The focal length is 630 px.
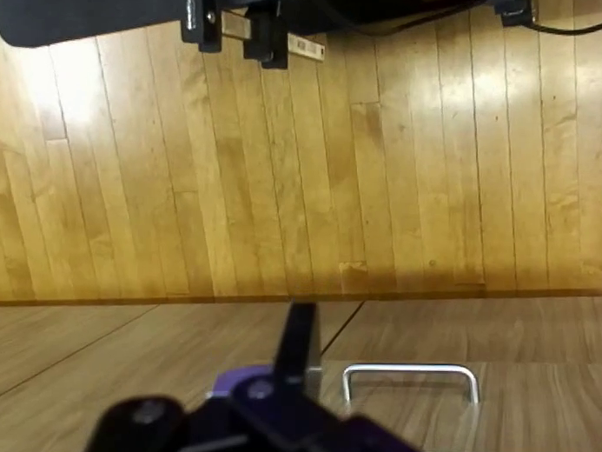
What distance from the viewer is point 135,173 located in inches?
55.09

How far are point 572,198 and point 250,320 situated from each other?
0.620m

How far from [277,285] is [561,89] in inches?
26.39

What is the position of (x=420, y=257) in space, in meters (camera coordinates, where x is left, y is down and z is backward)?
(-0.232, 0.062, -1.215)

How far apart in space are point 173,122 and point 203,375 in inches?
24.06

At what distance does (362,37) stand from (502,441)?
35.79 inches

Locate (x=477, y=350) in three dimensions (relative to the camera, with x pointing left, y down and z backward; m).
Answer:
(-0.249, 0.176, -0.867)

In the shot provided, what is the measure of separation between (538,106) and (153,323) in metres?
0.803

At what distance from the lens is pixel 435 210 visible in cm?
118.7

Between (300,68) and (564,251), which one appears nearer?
(564,251)

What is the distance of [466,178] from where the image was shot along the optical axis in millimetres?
1156

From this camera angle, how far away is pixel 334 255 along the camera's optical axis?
1275mm

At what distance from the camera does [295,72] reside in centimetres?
123.2

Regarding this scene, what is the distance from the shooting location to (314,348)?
0.134 meters

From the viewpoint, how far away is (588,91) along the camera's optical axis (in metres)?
1.055

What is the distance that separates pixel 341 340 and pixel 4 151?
948 mm

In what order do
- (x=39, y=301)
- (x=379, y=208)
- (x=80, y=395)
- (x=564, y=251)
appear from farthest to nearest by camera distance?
(x=39, y=301) > (x=379, y=208) > (x=564, y=251) > (x=80, y=395)

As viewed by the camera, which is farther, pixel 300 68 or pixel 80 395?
pixel 300 68

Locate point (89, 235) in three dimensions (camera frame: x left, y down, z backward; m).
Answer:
(0.466, 0.022, -1.472)

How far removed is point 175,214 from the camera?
138.4 cm

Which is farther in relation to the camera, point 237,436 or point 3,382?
point 3,382

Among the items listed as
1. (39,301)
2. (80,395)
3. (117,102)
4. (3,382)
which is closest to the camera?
(80,395)

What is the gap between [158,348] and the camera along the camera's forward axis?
106.2cm
